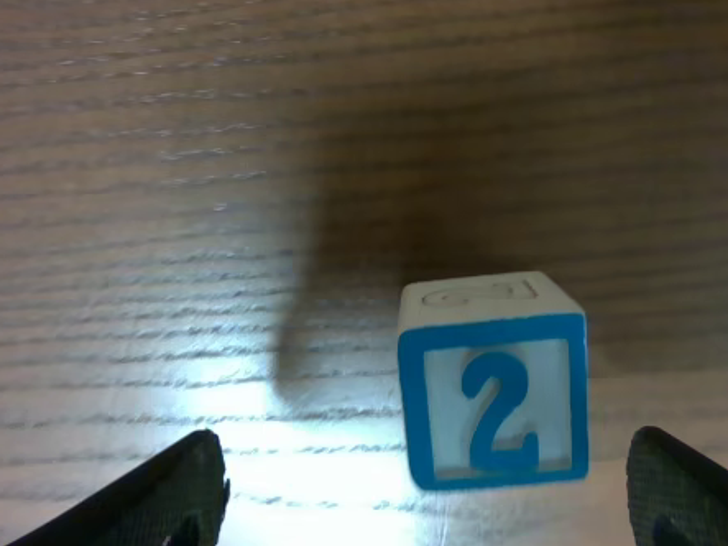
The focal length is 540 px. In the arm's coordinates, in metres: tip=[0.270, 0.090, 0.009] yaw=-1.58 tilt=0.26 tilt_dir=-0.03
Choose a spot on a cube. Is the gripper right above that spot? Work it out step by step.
Cube: at (492, 328)
Spot straight below the gripper: (418, 473)
Gap right in the image ≈ 0.012 m
Gap up in the image ≈ 0.029 m
Image right, in the arm's axes = (cos(yaw), sin(yaw)) = (cos(-1.58), sin(-1.58)) = (-0.009, -1.000)
Image up, in the arm's axes = (-sin(yaw), cos(yaw)) = (1.000, -0.009)
Move = gap right × image right + gap up × image up = 0.012 × (-0.009, -1.000) + 0.029 × (1.000, -0.009) = (0.029, -0.012) m
Goal = tip + move = (0.270, 0.090) + (0.029, -0.012) = (0.299, 0.078) m
Length of the move = √(0.029² + (-0.012)²) = 0.031 m
Lined up (within 0.02 m)? 0.031 ≥ 0.02, so no
